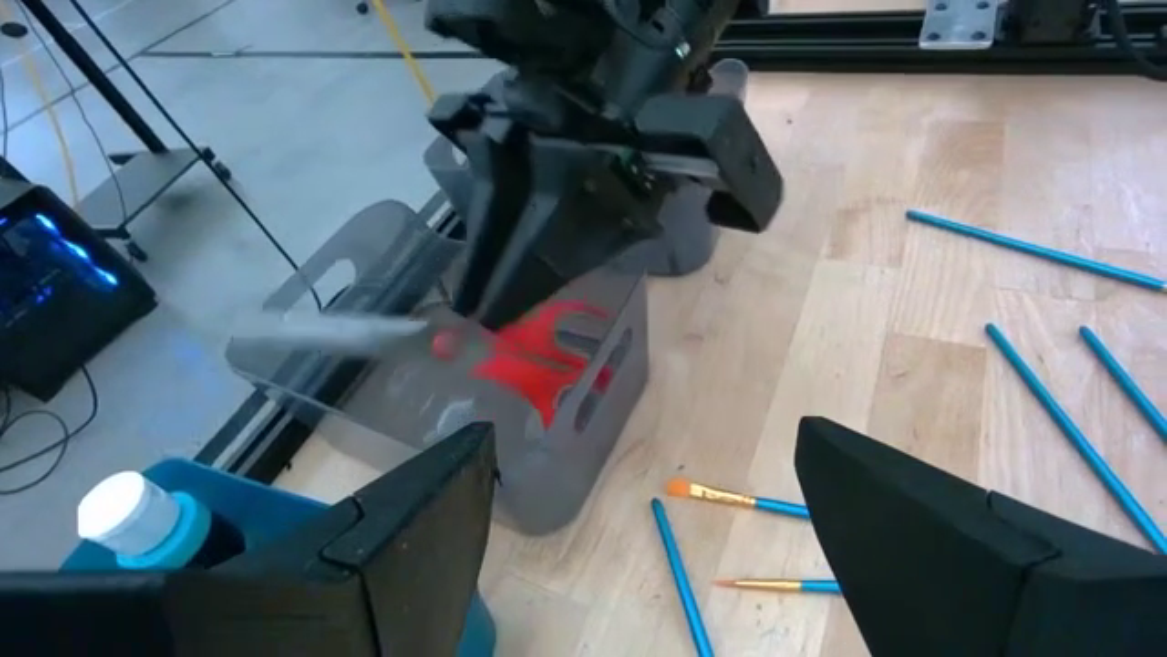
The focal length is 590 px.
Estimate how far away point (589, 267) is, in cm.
24.2
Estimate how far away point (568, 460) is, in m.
0.256
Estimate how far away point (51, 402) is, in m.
1.799
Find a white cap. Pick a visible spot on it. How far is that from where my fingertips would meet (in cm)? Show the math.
Where the fingertips would meet: at (643, 437), depth ≈ 11.0 cm
White cap: at (128, 511), depth ≈ 22.2 cm
Forward = object depth - fingertip depth = 22.2 - 11.0 = 11.2 cm
Right of the fingertips ≈ -18.5 cm
Down from the fingertips ≈ 4.8 cm
Straight-line distance = √(forward² + right² + down²) = √(11.2² + (-18.5)² + 4.8²) = 22.2 cm
